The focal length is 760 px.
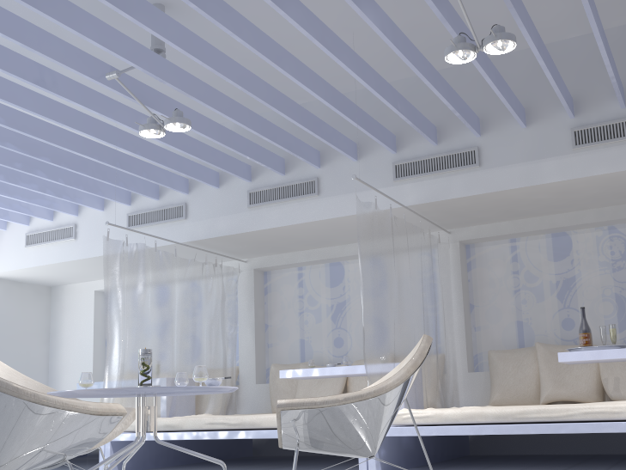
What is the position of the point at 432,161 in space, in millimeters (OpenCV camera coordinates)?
(969, -590, 6202)

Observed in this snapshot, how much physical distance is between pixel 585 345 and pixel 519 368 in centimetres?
113

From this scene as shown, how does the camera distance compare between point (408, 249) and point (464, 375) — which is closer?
point (408, 249)

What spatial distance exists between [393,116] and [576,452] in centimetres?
311

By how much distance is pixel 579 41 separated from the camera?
5.68m

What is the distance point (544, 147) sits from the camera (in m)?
5.65

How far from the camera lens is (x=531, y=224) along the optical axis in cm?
659

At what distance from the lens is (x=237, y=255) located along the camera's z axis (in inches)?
306

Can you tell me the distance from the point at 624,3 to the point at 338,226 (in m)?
2.82

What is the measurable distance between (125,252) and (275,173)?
1.46m

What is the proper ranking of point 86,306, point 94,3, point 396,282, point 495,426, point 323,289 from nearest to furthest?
point 495,426 < point 94,3 < point 396,282 < point 323,289 < point 86,306

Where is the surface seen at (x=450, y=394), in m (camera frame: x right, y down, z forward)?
(1.17, 1.36, 6.44)

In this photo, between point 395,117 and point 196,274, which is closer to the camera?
point 395,117

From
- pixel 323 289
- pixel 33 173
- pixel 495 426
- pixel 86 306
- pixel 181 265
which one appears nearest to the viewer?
pixel 495 426

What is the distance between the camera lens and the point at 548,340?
6.53 metres

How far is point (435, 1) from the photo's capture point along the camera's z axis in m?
4.00

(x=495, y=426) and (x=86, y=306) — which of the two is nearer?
(x=495, y=426)

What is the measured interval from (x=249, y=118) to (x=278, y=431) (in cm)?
298

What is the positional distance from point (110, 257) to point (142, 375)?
296 cm

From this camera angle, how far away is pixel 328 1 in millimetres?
5116

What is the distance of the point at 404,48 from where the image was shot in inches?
180

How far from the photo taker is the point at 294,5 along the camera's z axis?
4119 mm

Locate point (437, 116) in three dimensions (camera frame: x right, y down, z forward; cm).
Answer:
(99, -94, 611)
